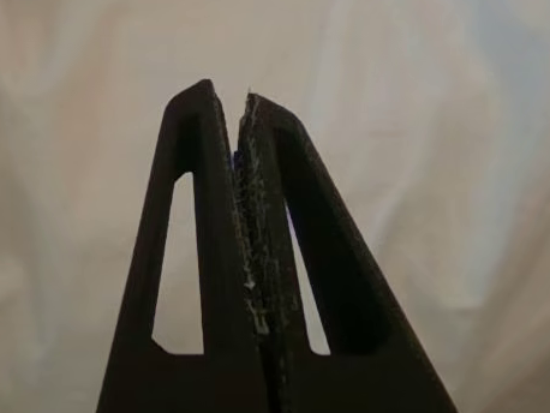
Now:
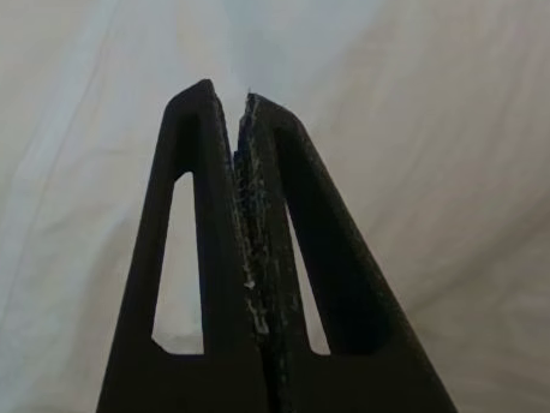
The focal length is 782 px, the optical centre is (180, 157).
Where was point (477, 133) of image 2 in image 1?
out of view
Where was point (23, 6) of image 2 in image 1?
out of view
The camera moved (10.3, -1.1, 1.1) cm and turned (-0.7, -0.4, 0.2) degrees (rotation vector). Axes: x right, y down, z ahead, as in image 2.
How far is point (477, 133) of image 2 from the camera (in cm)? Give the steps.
Same point in image 1: out of view, so can't triangulate
Depth by eye ≈ 28.1 cm
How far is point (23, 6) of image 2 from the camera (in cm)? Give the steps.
Same point in image 1: out of view, so can't triangulate
Depth by eye ≈ 32.5 cm
